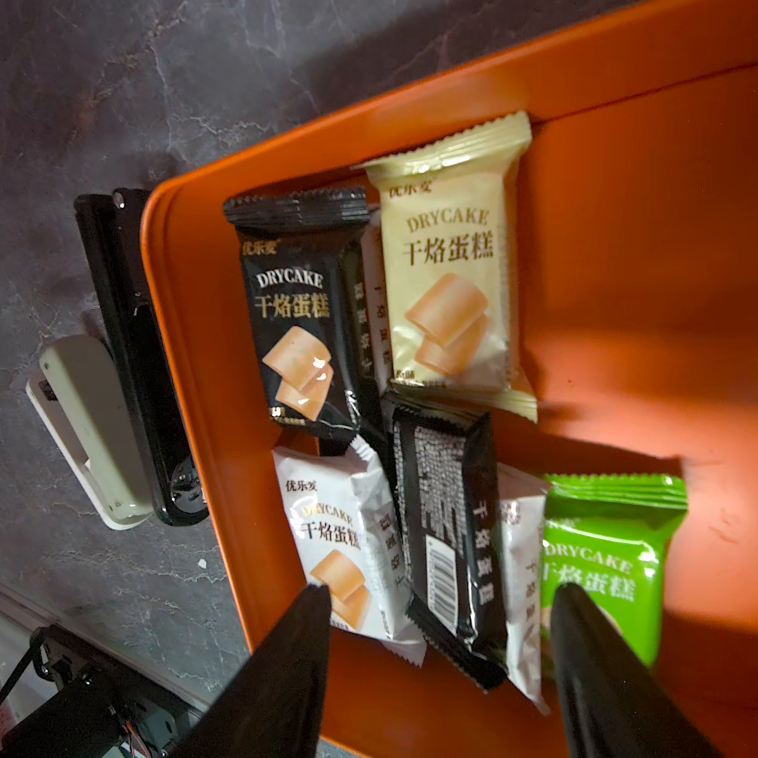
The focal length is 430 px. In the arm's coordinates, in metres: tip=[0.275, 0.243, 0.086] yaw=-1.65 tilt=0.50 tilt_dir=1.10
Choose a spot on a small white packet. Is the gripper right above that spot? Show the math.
Small white packet: pixel (521, 489)
Where the gripper would land: (495, 517)
Error right in the image: about 0.005 m
Error up in the image: about 0.005 m
Image right, in the arm's axes = (cos(yaw), sin(yaw)) = (cos(-1.65), sin(-1.65)) = (-0.079, -0.997)
Image up, in the arm's axes = (-sin(yaw), cos(yaw)) = (0.997, -0.079)
Move = error right * image right + error up * image up = 0.005 * (-0.079, -0.997) + 0.005 * (0.997, -0.079) = (0.005, -0.005) m
Goal = tip + move = (0.275, 0.243) + (0.005, -0.005) = (0.280, 0.238) m
Distance to move = sqrt(0.005^2 + (-0.005)^2) = 0.007 m
Lined up (within 0.02 m)? 0.007 < 0.02, so yes
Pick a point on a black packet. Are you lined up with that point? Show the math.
Black packet: pixel (440, 438)
Where the gripper would land: (495, 517)
Error right in the image: about -0.019 m
Error up in the image: about 0.020 m
Image right, in the arm's axes = (cos(yaw), sin(yaw)) = (cos(-1.65), sin(-1.65)) = (-0.079, -0.997)
Image up, in the arm's axes = (-sin(yaw), cos(yaw)) = (0.997, -0.079)
Move = error right * image right + error up * image up = -0.019 * (-0.079, -0.997) + 0.020 * (0.997, -0.079) = (0.021, 0.017) m
Goal = tip + move = (0.275, 0.243) + (0.021, 0.017) = (0.296, 0.260) m
Distance to move = sqrt(0.021^2 + 0.017^2) = 0.027 m
Lined up (within 0.02 m)? 0.027 >= 0.02, so no
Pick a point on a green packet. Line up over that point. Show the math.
Green packet: pixel (614, 518)
Where the gripper would land: (495, 517)
Error right in the image: about 0.031 m
Error up in the image: about -0.003 m
Image right, in the arm's axes = (cos(yaw), sin(yaw)) = (cos(-1.65), sin(-1.65)) = (-0.079, -0.997)
Image up, in the arm's axes = (-sin(yaw), cos(yaw)) = (0.997, -0.079)
Move = error right * image right + error up * image up = 0.031 * (-0.079, -0.997) + (-0.003) * (0.997, -0.079) = (-0.005, -0.031) m
Goal = tip + move = (0.275, 0.243) + (-0.005, -0.031) = (0.270, 0.212) m
Distance to move = sqrt((-0.005)^2 + (-0.031)^2) = 0.031 m
Lined up before moving (within 0.02 m)? 0.031 >= 0.02, so no
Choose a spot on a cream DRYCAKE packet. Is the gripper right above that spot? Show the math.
Cream DRYCAKE packet: pixel (445, 185)
Where the gripper would land: (495, 517)
Error right in the image: about -0.026 m
Error up in the image: about 0.089 m
Image right, in the arm's axes = (cos(yaw), sin(yaw)) = (cos(-1.65), sin(-1.65)) = (-0.079, -0.997)
Image up, in the arm's axes = (-sin(yaw), cos(yaw)) = (0.997, -0.079)
Move = error right * image right + error up * image up = -0.026 * (-0.079, -0.997) + 0.089 * (0.997, -0.079) = (0.091, 0.019) m
Goal = tip + move = (0.275, 0.243) + (0.091, 0.019) = (0.366, 0.262) m
Distance to move = sqrt(0.091^2 + 0.019^2) = 0.093 m
Lined up (within 0.02 m)? 0.093 >= 0.02, so no
